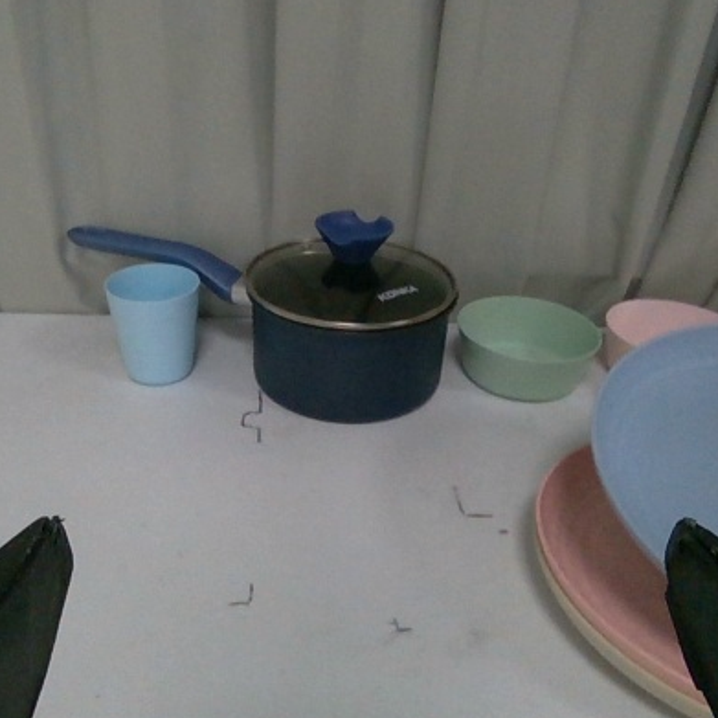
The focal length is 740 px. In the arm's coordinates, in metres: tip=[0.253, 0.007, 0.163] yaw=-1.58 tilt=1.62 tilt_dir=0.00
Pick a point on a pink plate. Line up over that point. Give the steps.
Pink plate: pixel (599, 553)
Where the gripper would land: below the image
Gap right in the image ~ 0.186 m
Gap up in the image ~ 0.256 m
Image right, in the arm's axes = (cos(yaw), sin(yaw)) = (cos(-1.58), sin(-1.58)) = (-0.009, -1.000)
Image up, in the arm's axes = (-sin(yaw), cos(yaw)) = (1.000, -0.009)
Move = gap right * image right + gap up * image up = 0.186 * (-0.009, -1.000) + 0.256 * (1.000, -0.009) = (0.254, -0.188) m
New position = tip + move = (0.253, 0.007) + (0.254, -0.188) = (0.507, -0.181) m
Distance to move = sqrt(0.254**2 + (-0.188)**2) = 0.316 m
Lined up before moving (within 0.02 m)? 0.316 >= 0.02, so no
